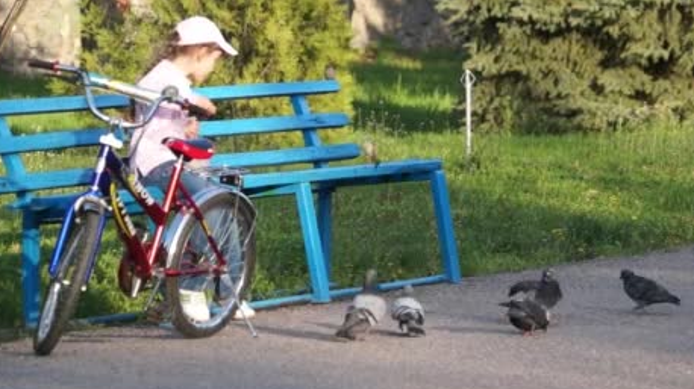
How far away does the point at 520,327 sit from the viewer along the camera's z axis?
1427 centimetres

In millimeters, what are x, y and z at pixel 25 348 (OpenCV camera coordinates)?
(-1266, 608, 13817)

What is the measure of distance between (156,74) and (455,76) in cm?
3429

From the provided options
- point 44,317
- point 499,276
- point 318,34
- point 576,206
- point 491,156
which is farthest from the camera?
point 318,34

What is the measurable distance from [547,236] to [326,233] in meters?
2.53

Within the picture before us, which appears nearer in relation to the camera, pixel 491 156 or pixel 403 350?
pixel 403 350

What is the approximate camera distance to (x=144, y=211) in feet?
46.0

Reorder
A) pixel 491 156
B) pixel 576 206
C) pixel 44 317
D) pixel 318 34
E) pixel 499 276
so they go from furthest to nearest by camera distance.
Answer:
1. pixel 318 34
2. pixel 491 156
3. pixel 576 206
4. pixel 499 276
5. pixel 44 317

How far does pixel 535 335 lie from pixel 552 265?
3.83m

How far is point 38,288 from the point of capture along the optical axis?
14.5 meters

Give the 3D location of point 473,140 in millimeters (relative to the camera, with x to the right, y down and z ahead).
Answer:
(1067, -460, 29630)

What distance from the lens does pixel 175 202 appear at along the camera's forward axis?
549 inches

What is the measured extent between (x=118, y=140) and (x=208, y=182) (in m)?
1.05

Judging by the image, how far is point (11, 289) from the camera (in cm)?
1553

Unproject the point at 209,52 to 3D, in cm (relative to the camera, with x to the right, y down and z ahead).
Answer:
(-58, -60, 1489)

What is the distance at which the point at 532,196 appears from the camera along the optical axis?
22.2m

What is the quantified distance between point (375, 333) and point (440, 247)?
3789mm

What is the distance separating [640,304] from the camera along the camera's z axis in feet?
49.7

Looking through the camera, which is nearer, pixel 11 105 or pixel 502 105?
pixel 11 105

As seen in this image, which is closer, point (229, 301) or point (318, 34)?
point (229, 301)

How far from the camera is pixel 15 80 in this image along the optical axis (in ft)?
145

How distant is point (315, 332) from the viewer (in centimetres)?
1459

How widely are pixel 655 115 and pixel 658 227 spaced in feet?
40.8
